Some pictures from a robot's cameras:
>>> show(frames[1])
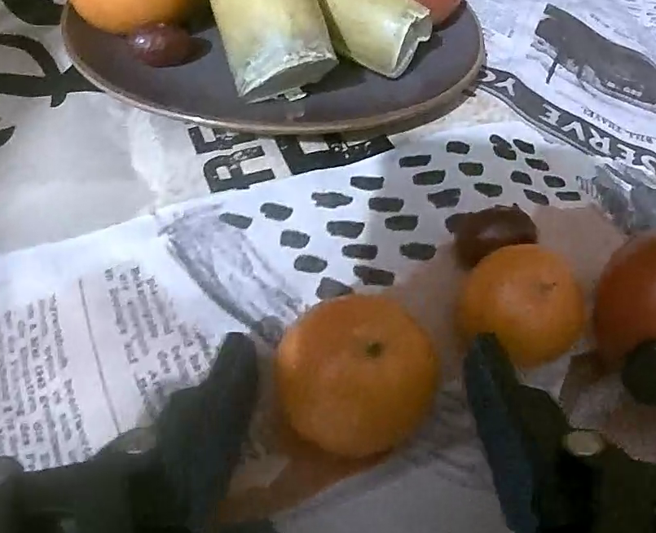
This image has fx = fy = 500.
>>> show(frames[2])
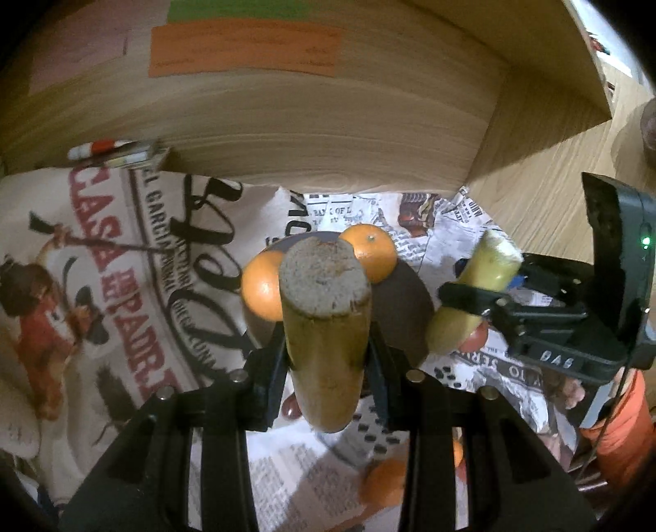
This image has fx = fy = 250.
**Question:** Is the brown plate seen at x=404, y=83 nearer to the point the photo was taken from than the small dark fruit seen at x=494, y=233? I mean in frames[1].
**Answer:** No.

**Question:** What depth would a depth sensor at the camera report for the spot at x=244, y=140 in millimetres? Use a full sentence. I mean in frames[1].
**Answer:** Seen from the camera, the spot at x=244, y=140 lies at a depth of 176 mm.

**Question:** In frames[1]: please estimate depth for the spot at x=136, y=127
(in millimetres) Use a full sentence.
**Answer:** The range from the camera to the spot at x=136, y=127 is 174 mm.

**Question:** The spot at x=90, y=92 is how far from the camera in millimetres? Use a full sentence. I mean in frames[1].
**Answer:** The picture puts the spot at x=90, y=92 at a depth of 178 mm.

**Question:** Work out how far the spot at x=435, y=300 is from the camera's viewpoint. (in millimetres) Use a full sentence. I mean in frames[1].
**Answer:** The spot at x=435, y=300 has a depth from the camera of 147 mm.

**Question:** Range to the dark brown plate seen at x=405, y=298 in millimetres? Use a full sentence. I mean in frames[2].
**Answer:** Seen from the camera, the dark brown plate seen at x=405, y=298 lies at a depth of 265 mm.

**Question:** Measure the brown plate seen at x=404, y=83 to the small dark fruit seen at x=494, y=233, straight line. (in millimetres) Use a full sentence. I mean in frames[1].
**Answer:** The distance separating the brown plate seen at x=404, y=83 and the small dark fruit seen at x=494, y=233 is roughly 84 mm.

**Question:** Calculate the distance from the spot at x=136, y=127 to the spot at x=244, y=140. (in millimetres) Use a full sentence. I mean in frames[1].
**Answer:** As the crow flies, the spot at x=136, y=127 to the spot at x=244, y=140 is 43 mm.

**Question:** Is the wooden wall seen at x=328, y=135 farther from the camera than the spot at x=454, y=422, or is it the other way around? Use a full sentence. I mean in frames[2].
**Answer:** In terms of distance to the camera, between the wooden wall seen at x=328, y=135 and the spot at x=454, y=422 the larger belongs to the wooden wall seen at x=328, y=135.

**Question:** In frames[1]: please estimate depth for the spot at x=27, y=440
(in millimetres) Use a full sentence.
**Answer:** Looking through the camera, the spot at x=27, y=440 is about 107 mm away.

